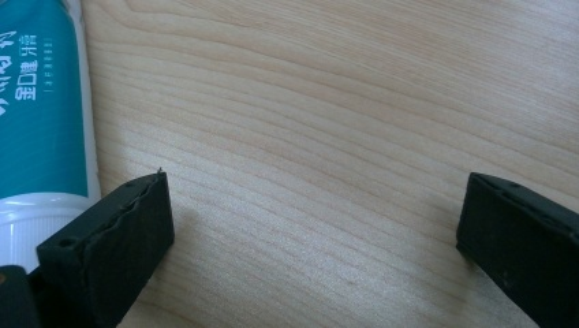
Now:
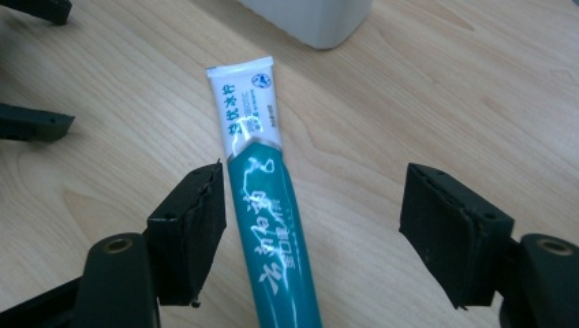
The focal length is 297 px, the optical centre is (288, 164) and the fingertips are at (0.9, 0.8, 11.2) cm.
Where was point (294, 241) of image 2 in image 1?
[46, 72]
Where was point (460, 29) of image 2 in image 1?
out of view
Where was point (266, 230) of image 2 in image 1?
[7, 68]
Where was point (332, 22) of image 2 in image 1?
out of view
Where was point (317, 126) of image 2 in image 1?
out of view
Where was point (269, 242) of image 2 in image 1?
[5, 79]
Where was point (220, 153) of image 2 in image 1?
out of view
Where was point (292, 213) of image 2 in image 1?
[57, 48]
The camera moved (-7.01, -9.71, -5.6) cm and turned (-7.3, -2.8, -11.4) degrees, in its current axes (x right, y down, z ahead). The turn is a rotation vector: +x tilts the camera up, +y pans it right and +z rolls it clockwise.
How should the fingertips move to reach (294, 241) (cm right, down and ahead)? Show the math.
Same point in image 1: (46, 72)
Lens distortion: small
With the camera's turn undone = (46, 72) rotated by (7.3, 2.8, 11.4) degrees = (83, -14)
Parallax in y = -14 − 241 = -255 px
Pixels from centre = -14 − 164 = -178 px
Depth = (focal length × move down − pixels from centre × move ahead) / parallax = (297 × (-9.71) − (-178) × (-5.6)) / (-255) = (-2883.87 − 996.8) / (-255) = -3880.67 / (-255) = 15.2 cm
Right of the camera = (x − centre x) × depth / focal length = (294 − 288) × 15.2 / 297 = 0.3 cm
Down from the camera = (y − centre y) × depth / focal length = (241 − 164) × 15.2 / 297 = 3.9 cm
Offset = (right, down, depth) − fingertips = (0.3, 3.9, 15.2) − (0.9, 0.8, 11.2) = (-0.6, 3.1, 4.0) cm
Would closing now pinch that exact spot? no
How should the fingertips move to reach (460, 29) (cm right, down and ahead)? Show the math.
Same point in image 1: out of view, so can't triangulate
Estimated depth ≈ 23.2 cm
Right of the camera ≈ 13.6 cm
Down from the camera ≈ -10.7 cm
Offset = (right, down, depth) − fingertips = (13.6, -10.7, 23.2) − (0.9, 0.8, 11.2) = (12.7, -11.5, 12.0) cm
Would closing now pinch that exact spot? no
